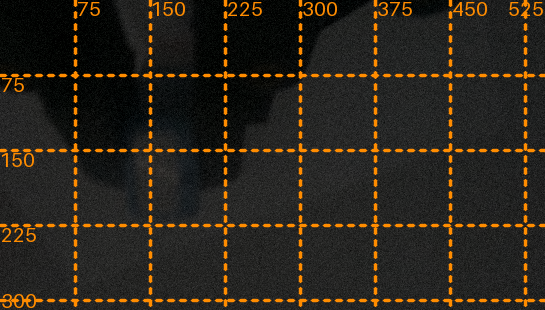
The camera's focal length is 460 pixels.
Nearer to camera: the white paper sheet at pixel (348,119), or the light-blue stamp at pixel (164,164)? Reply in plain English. The light-blue stamp is closest.
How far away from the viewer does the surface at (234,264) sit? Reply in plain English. It's roughly 6.5 inches from the lens.
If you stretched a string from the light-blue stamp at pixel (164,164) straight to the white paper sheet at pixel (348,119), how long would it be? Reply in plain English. Approximately 3.2 inches.
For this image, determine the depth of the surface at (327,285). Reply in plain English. Around 6.8 inches.
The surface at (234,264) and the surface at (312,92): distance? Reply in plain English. ~2.7 inches
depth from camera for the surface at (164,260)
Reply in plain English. Looks like 6.3 inches.
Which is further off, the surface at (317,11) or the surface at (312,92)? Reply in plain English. It's the surface at (312,92).
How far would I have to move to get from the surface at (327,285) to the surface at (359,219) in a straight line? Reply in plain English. Somewhere around 1.2 inches.
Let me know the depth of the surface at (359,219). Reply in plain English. Around 6.3 inches.
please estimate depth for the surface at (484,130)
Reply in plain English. The depth is 6.0 inches.
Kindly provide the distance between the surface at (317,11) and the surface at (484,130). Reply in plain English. roughly 4.4 inches
